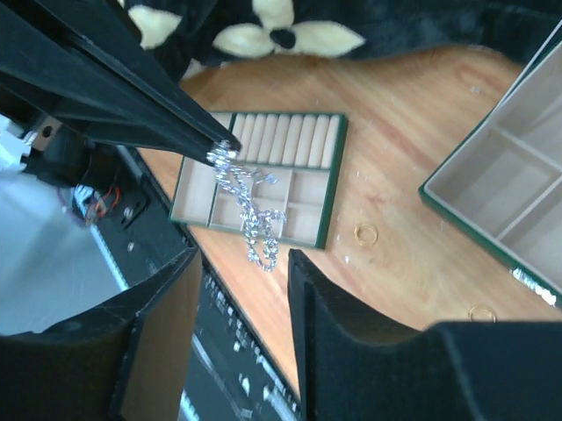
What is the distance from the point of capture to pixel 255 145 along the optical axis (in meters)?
0.470

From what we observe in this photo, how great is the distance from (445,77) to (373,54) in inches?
3.43

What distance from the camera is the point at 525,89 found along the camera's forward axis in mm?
332

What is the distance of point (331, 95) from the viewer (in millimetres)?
462

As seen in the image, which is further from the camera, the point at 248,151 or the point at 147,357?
the point at 248,151

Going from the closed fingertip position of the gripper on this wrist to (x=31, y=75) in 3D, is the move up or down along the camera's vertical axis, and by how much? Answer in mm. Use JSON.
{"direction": "up", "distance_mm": 64}

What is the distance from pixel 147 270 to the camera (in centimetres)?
52.4

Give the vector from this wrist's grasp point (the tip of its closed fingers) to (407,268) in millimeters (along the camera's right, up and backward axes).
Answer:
(143, -41, -243)

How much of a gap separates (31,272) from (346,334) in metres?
0.735

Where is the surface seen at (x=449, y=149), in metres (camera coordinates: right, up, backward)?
(0.171, 0.063, -0.396)

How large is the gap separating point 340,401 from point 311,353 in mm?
23

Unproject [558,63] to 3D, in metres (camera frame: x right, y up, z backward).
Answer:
(0.242, 0.128, -0.342)

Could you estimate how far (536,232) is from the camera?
34.7 centimetres

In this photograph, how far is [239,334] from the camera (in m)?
0.455

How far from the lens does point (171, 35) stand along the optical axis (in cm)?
39.9

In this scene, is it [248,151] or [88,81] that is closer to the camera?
[88,81]

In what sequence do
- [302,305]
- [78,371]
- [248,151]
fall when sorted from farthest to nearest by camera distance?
1. [248,151]
2. [302,305]
3. [78,371]

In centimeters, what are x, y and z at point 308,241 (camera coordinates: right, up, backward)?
(3.1, -3.5, -43.3)

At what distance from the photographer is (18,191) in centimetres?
69.9

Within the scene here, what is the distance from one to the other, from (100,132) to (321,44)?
28.4cm

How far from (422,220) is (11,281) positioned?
0.697 m

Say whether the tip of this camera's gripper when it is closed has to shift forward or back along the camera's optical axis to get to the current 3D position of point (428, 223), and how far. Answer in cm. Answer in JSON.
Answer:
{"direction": "forward", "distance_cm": 24.3}

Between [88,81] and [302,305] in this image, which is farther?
[88,81]

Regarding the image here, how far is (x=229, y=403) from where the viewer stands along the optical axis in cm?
44.0

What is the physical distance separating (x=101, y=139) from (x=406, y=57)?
0.367 m

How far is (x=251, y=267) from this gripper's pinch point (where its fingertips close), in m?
0.321

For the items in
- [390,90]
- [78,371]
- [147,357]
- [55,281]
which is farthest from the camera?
[55,281]
